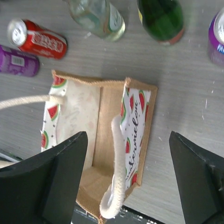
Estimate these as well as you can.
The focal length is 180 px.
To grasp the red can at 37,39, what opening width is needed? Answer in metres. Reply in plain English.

A gripper closing on the red can at 37,39 needs an opening of about 0.062 meters.

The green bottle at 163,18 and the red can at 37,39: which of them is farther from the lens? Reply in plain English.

Of the green bottle at 163,18 and the red can at 37,39, the one with the larger depth is the red can.

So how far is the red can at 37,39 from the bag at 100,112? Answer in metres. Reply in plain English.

The red can at 37,39 and the bag at 100,112 sit about 0.199 meters from each other.

